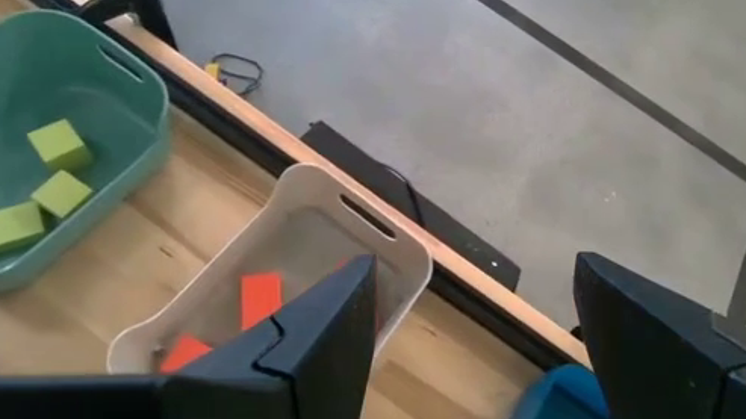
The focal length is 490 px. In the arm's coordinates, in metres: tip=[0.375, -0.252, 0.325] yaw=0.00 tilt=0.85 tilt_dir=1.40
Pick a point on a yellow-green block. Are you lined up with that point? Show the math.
Yellow-green block: pixel (5, 230)
Where the gripper would land if lowered vertically: (368, 393)
Error right in the image ≈ -0.285 m
Error up in the image ≈ 0.104 m
Image right, in the arm's axes = (cos(yaw), sin(yaw)) = (cos(0.00), sin(0.00)) = (1.000, 0.000)
Image up, in the arm's axes = (-sin(yaw), cos(yaw)) = (0.000, 1.000)
Move = error right × image right + error up × image up = -0.285 × (1.000, 0.000) + 0.104 × (0.000, 1.000) = (-0.285, 0.104) m
Target = tip + move = (0.375, -0.252) + (-0.285, 0.104) = (0.090, -0.148) m
Distance to move = √((-0.285)² + 0.104²) = 0.303 m
Lined up (within 0.02 m)? 0.303 ≥ 0.02, so no
